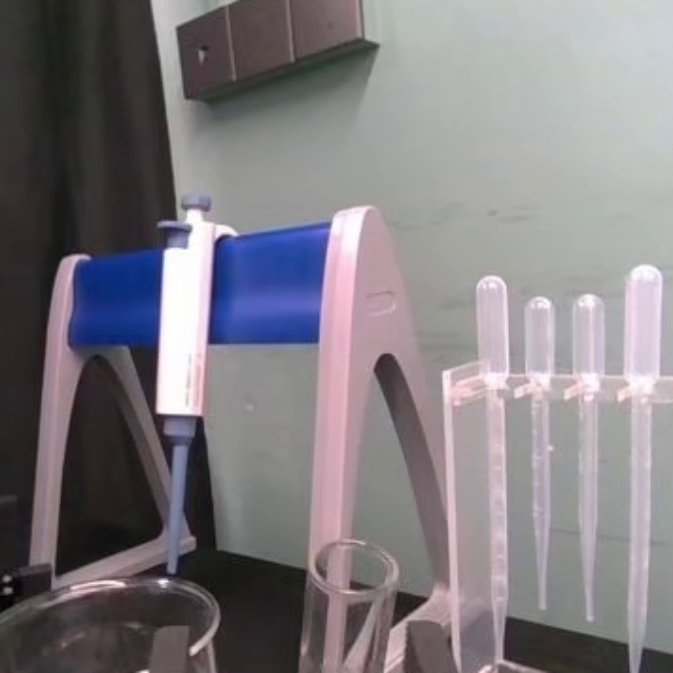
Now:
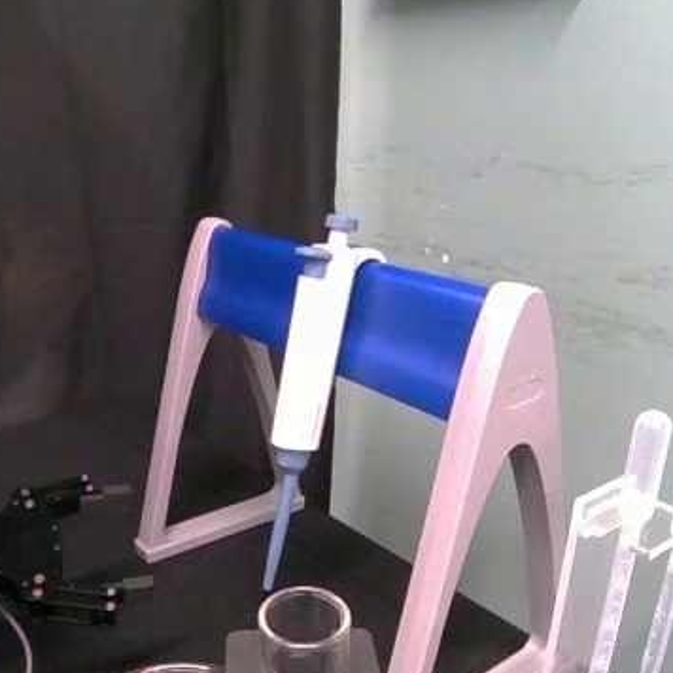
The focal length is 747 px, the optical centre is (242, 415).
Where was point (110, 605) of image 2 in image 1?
[7, 590]
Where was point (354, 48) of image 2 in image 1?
[183, 157]
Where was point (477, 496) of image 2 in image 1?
[357, 398]
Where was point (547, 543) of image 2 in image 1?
[429, 469]
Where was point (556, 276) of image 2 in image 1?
hidden
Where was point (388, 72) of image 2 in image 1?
[216, 172]
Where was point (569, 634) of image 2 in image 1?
[465, 513]
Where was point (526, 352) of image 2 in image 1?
[374, 262]
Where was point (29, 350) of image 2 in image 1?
out of view
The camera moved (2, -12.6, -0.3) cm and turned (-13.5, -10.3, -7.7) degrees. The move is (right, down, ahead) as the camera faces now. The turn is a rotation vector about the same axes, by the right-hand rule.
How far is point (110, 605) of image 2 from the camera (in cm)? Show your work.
Match in image 1: (7, 590)
Lens distortion: small
With the camera's turn undone = (7, 590) rotated by (13.5, 10.3, 7.7) degrees = (143, 386)
Parallax in y = 386 - 605 = -219 px
Pixels from centre = 386 - 415 = -29 px
Depth = (focal length * move down - pixels from centre * move ahead) / parallax = (747 * (-12.6) - (-29) * (-0.3)) / (-219) = (-9412.2 - 8.7) / (-219) = -9420.9 / (-219) = 43.0 cm
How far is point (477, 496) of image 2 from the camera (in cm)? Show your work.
Match in image 1: (357, 398)
Lens distortion: small
With the camera's turn undone = (357, 398) rotated by (13.5, 10.3, 7.7) degrees = (520, 239)
Parallax in y = 239 - 496 = -257 px
Pixels from centre = 239 - 415 = -176 px
Depth = (focal length * move down - pixels from centre * move ahead) / parallax = (747 * (-12.6) - (-176) * (-0.3)) / (-257) = (-9412.2 - 52.8) / (-257) = -9465 / (-257) = 36.8 cm
